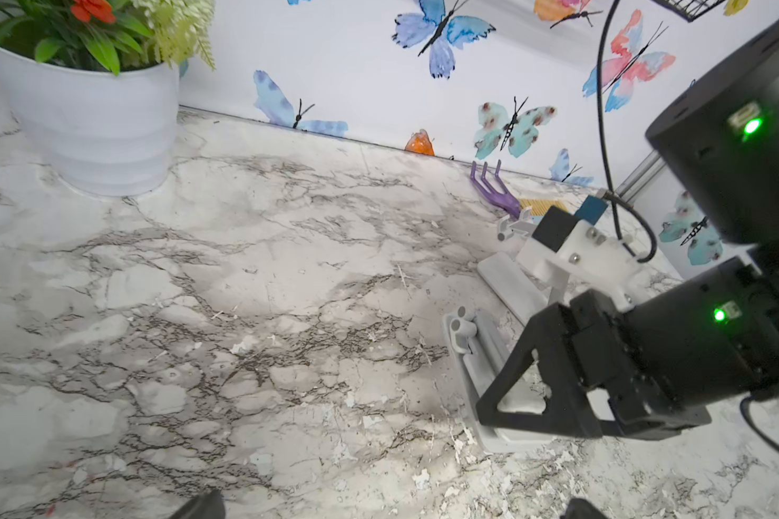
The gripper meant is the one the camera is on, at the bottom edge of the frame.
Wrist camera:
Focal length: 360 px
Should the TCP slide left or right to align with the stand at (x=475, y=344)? right
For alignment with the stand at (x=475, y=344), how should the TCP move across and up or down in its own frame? right: 63 millimeters, down: 45 millimeters
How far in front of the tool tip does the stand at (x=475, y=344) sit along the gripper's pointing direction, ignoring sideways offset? approx. 151 millimeters
